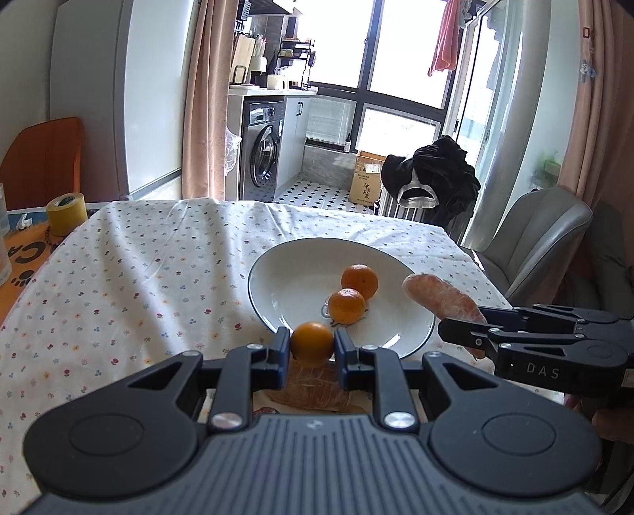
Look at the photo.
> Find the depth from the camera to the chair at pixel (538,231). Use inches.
36.0 inches.
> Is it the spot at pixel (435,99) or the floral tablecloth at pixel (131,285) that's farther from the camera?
The spot at pixel (435,99).
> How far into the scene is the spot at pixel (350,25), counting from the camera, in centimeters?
211.4 centimeters.
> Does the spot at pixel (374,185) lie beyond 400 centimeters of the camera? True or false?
False.
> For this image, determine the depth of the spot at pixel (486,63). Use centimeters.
151.0 centimeters.
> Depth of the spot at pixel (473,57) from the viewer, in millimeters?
1523 millimeters.
